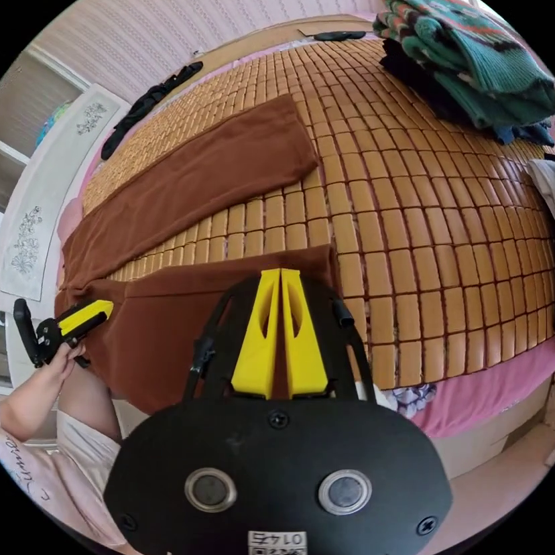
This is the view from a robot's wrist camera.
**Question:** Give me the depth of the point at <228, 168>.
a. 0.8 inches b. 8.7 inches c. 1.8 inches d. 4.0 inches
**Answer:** b. 8.7 inches

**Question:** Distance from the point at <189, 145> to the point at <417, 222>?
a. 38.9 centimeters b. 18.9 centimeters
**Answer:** a. 38.9 centimeters

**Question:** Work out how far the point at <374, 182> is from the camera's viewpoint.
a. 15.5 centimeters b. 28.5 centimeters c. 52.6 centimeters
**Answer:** a. 15.5 centimeters

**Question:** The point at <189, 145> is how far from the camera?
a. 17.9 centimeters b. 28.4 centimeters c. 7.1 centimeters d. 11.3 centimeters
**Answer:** b. 28.4 centimeters

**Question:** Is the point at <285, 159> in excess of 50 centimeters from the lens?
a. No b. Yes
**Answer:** a. No

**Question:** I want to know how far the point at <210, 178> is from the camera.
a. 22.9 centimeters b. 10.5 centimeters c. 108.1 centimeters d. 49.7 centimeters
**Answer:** a. 22.9 centimeters

